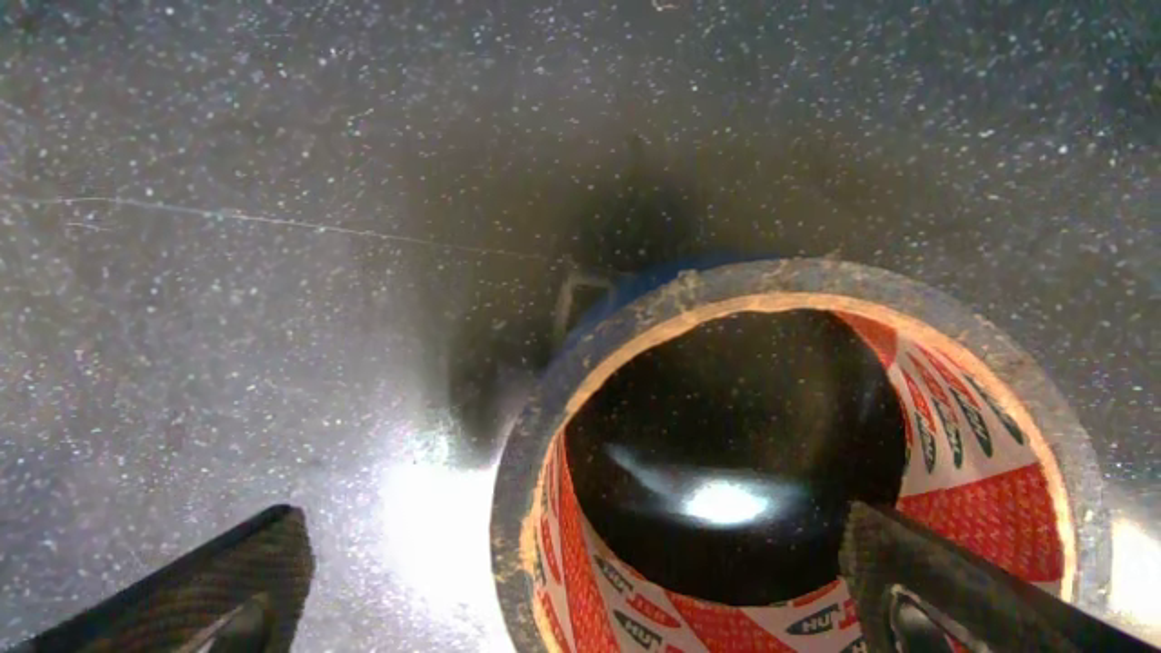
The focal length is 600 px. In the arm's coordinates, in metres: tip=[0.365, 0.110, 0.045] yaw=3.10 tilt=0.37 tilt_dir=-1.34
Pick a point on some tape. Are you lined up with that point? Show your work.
Tape: pixel (991, 481)
Going straight down, the gripper lands at: (598, 439)
Gap right in the picture ~ 0.066 m
Gap up in the picture ~ 0.009 m (as if seen from straight overhead; perspective puts the point's pixel below the landing spot)
Picture right, in the arm's axes = (cos(yaw), sin(yaw)) = (cos(3.10), sin(3.10)) = (-0.999, 0.042)
Picture up, in the arm's axes = (-sin(yaw), cos(yaw)) = (-0.042, -0.999)
Move = gap right * picture right + gap up * picture up = 0.066 * (-0.999, 0.042) + 0.009 * (-0.042, -0.999) = (-0.066, -0.006) m
New position = tip + move = (0.365, 0.110) + (-0.066, -0.006) = (0.299, 0.104) m
Distance to move = sqrt((-0.066)**2 + (-0.006)**2) = 0.066 m
Lined up (within 0.02 m)? 0.066 >= 0.02, so no
